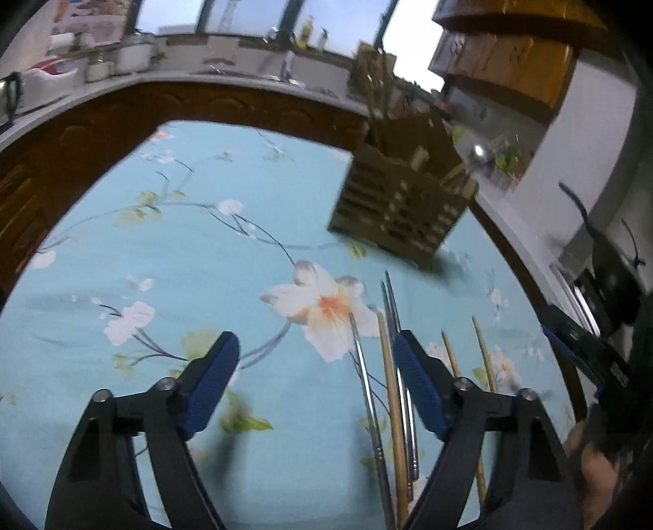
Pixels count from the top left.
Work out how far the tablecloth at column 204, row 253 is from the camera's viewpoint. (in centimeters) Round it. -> Approx. 23 centimeters.
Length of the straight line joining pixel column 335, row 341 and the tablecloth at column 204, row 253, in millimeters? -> Approx. 146 millimeters.
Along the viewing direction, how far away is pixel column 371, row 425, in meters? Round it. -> Approx. 0.16 meters.
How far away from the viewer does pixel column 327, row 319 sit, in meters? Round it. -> Approx. 0.22 meters.
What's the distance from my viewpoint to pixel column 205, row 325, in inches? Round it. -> Approx. 7 inches.
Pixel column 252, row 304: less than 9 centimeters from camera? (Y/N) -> N.
